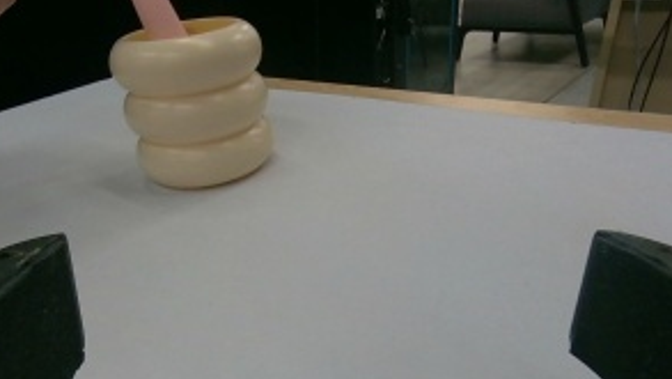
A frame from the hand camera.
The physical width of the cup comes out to 95 mm.
